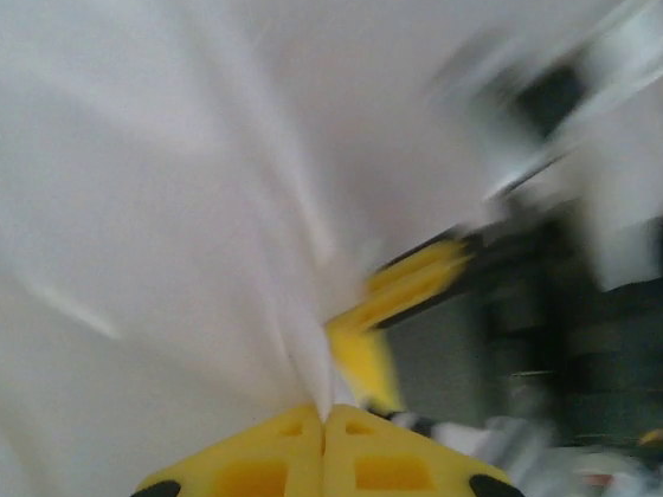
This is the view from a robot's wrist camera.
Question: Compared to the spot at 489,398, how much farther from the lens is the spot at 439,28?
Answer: 0.151 m

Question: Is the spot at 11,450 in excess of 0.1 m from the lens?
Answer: yep

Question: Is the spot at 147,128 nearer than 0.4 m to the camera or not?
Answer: yep

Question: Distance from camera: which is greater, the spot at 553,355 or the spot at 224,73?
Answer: the spot at 224,73

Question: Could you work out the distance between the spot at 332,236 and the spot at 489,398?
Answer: 0.118 m

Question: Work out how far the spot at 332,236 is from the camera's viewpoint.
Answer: 0.245 m

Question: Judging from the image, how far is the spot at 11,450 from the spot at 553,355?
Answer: 0.189 m

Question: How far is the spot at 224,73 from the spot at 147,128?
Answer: 0.048 m

